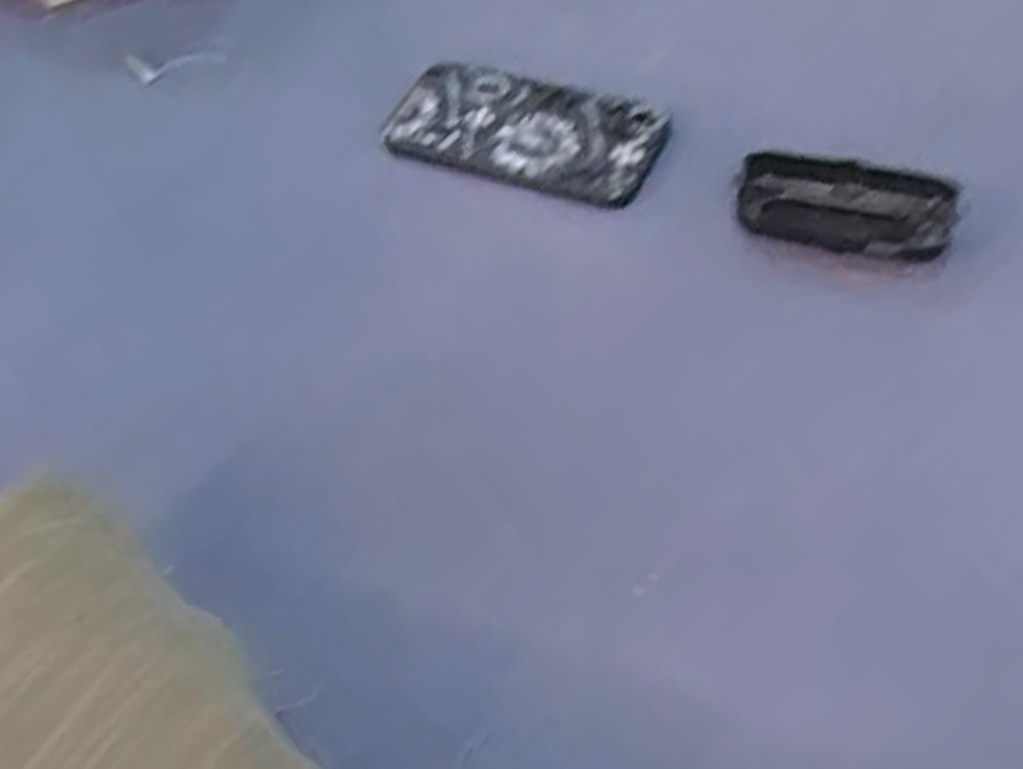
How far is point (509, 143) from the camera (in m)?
0.636
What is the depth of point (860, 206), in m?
0.560
